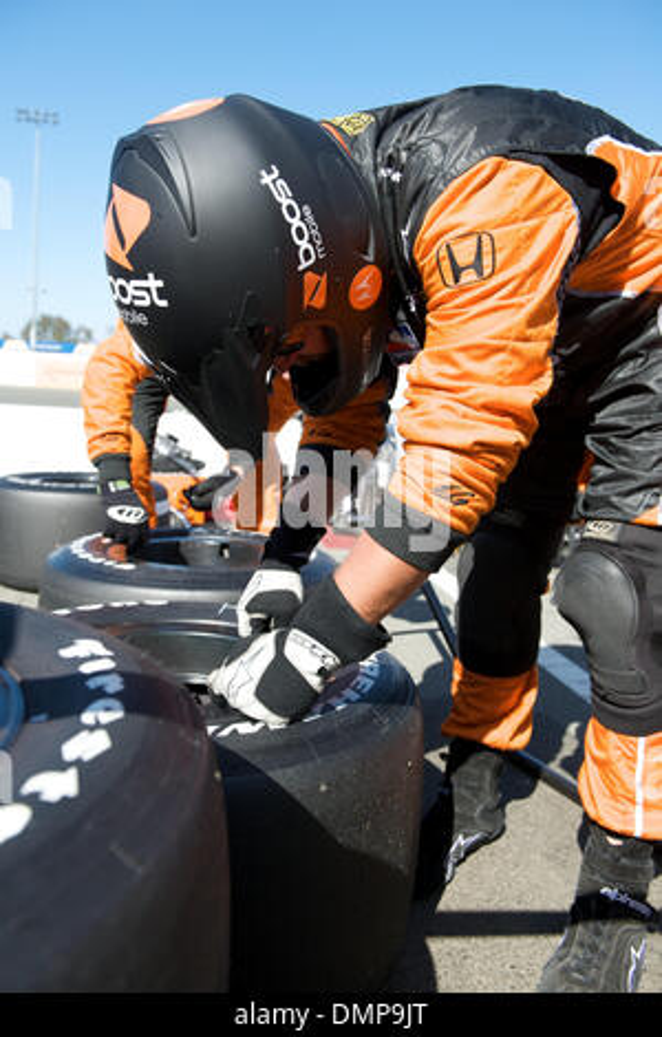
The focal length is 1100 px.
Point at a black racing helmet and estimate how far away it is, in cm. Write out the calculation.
Location: (243, 259)
Opposite edges: (190, 104), (310, 413)
Size in the image = √((310 - 190)² + (413 - 104)²) = 331 px
Actual size ≈ 30.9 cm
Distance from the camera = focal length × actual size / size in the image = 1100 × 30.9 / 331 = 102.7 cm
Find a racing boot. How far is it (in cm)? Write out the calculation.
Location: (460, 815)
Opposite edges: (422, 899), (488, 746)
Size in the image = √((488 - 422)² + (899 - 746)²) = 167 px
Actual size ≈ 21.1 cm
Distance from the camera = focal length × actual size / size in the image = 1100 × 21.1 / 167 = 139.0 cm
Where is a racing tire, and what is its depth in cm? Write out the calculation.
Location: (305, 810)
Opposite edges: (226, 607), (376, 987)
Size in the image = √((376 - 226)² + (987 - 607)²) = 409 px
Actual size ≈ 35.9 cm
Distance from the camera = focal length × actual size / size in the image = 1100 × 35.9 / 409 = 96.6 cm
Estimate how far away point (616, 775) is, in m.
1.113
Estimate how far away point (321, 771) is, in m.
0.958
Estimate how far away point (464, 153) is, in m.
0.990
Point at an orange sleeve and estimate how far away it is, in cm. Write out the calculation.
Location: (482, 334)
Opposite edges: (442, 524), (517, 162)
Size in the image = √((517 - 442)² + (524 - 162)²) = 370 px
Actual size ≈ 32.5 cm
Distance from the camera = focal length × actual size / size in the image = 1100 × 32.5 / 370 = 96.6 cm
